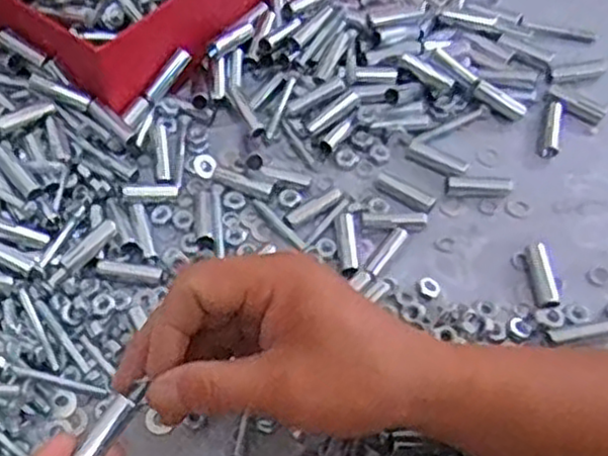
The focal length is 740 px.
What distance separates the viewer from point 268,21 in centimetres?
53.2

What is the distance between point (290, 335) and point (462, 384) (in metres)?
0.080

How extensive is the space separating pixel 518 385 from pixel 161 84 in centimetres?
29.8

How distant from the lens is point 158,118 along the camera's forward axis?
1.606 ft

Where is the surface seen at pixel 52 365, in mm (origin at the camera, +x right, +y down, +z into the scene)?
(-141, 77, 395)

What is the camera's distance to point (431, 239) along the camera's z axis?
46.3cm

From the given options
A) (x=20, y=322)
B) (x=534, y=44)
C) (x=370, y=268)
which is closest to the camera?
(x=20, y=322)

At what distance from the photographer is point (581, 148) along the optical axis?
51.0cm

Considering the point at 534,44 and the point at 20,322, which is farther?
the point at 534,44

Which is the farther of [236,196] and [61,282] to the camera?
[236,196]

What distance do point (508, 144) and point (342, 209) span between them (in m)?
0.127

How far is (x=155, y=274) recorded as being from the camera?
430 millimetres

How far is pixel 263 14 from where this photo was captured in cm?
52.9

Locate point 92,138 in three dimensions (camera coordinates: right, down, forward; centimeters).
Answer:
(-13.6, -5.7, 46.9)

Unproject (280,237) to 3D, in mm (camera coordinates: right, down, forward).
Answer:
(-15, 6, 456)

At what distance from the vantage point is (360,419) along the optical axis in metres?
0.309

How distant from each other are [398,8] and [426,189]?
0.154m

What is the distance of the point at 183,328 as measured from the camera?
12.38 inches

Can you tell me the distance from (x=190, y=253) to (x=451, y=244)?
15.9cm

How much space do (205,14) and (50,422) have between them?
0.914 ft

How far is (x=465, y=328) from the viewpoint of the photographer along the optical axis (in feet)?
1.386

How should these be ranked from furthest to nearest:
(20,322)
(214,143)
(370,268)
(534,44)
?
(534,44) > (214,143) > (370,268) > (20,322)
